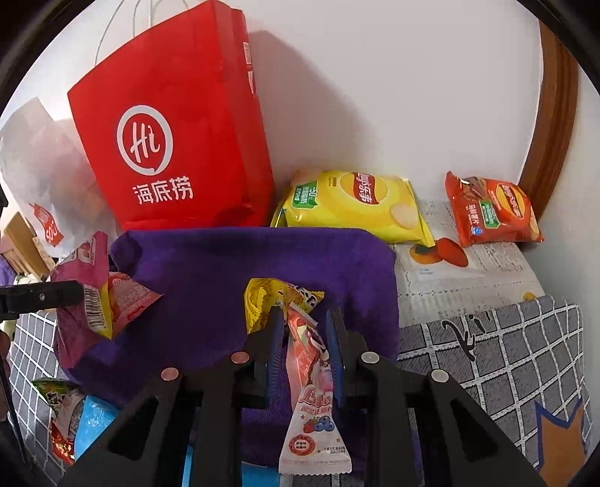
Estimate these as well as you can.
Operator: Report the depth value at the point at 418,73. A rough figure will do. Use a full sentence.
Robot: The z-distance from the camera to the point at 418,73 is 20 centimetres.
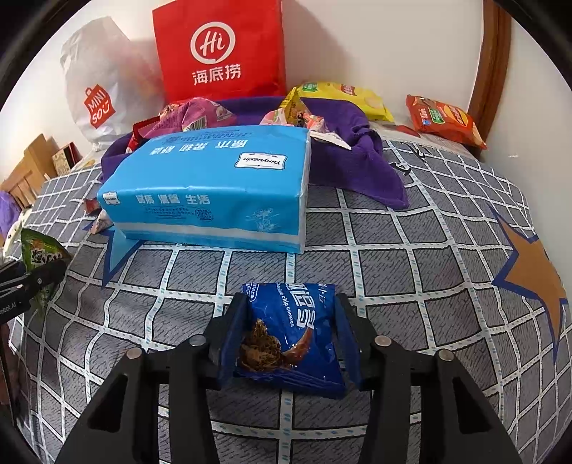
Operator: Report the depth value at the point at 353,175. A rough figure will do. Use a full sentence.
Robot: The z-distance from the camera to the point at 353,175 is 18 centimetres.
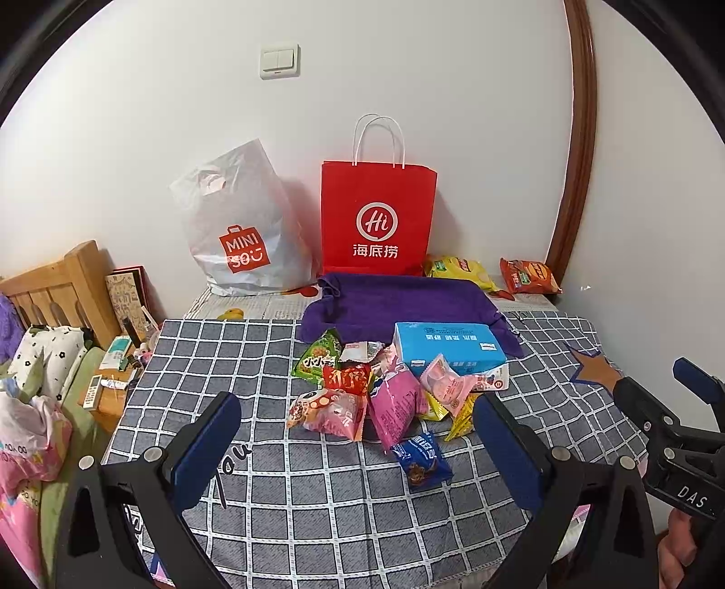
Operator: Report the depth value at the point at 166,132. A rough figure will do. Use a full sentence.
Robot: The z-distance from the camera to the point at 166,132 is 45 centimetres.
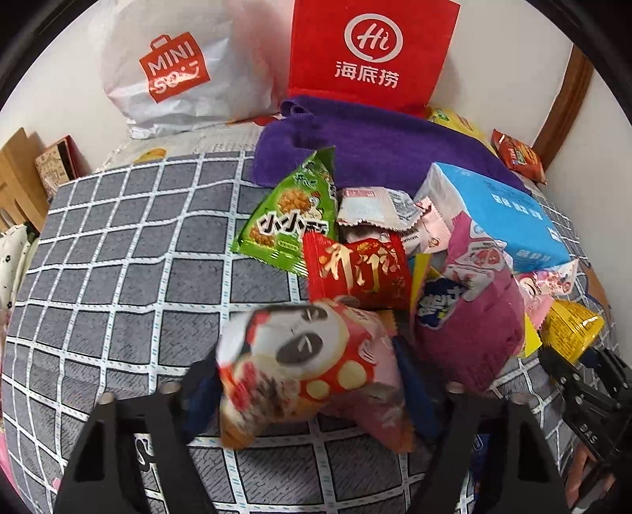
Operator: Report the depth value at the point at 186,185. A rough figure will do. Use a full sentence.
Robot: The z-distance from the camera to the point at 186,185 is 19 centimetres.
